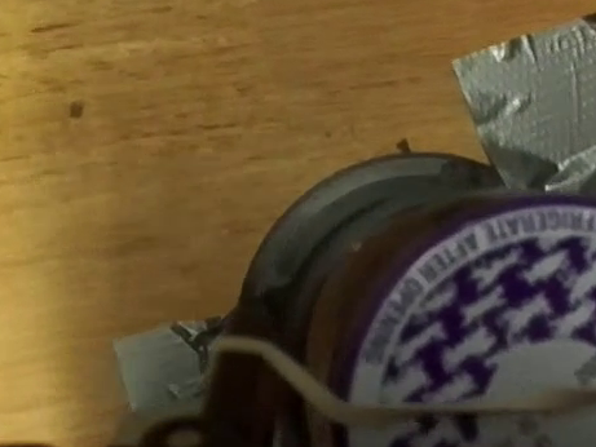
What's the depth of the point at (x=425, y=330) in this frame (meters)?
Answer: Approximately 0.138m
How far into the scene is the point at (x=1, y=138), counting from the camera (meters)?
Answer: Approximately 0.267m
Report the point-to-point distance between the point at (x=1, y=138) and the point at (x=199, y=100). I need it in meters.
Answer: Approximately 0.055m
